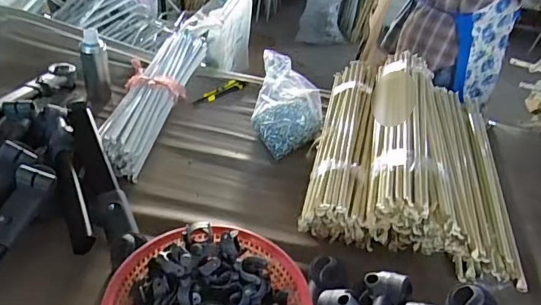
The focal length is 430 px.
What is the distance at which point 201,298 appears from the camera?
0.674 metres

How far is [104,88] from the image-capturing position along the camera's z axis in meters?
1.183

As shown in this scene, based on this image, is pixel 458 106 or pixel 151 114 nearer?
pixel 151 114

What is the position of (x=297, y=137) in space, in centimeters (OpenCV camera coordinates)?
(7.0, -3.8, 111.0)

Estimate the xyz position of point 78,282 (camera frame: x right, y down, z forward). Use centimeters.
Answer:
(-32.5, 21.9, 73.0)

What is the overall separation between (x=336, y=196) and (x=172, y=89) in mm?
578

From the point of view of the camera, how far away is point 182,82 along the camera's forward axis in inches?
49.33

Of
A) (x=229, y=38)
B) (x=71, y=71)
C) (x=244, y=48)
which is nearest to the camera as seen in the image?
(x=71, y=71)

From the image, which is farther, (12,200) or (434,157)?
(434,157)

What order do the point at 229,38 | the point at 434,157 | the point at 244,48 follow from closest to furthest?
the point at 434,157 → the point at 229,38 → the point at 244,48

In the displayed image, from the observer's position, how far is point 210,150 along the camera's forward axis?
108.0cm

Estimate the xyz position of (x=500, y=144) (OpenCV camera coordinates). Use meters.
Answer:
(0.638, -0.021, 1.197)

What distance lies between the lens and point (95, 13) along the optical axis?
2.030 m

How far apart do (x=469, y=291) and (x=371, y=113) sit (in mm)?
572

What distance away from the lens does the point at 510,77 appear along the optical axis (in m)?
1.449

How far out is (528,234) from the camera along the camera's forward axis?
3.025ft

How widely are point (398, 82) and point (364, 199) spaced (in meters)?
0.405

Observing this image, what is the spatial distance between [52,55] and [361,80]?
1.049m

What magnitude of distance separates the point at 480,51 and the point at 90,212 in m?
1.252

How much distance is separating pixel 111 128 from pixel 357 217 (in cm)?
56.2

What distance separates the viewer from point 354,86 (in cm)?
122.3

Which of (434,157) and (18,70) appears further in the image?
(18,70)

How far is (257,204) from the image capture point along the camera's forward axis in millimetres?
960
